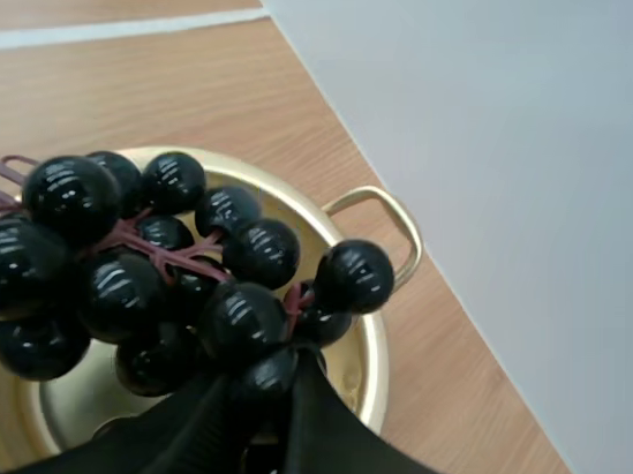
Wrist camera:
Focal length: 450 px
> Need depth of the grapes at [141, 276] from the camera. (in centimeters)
10.8 cm
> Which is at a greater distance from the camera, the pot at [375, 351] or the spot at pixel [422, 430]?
The spot at pixel [422, 430]
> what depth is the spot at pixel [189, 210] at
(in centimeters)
13.5 cm
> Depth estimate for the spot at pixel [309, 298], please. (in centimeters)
12.5 cm
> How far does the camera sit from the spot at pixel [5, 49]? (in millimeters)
251 mm
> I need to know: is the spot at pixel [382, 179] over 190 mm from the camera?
Yes
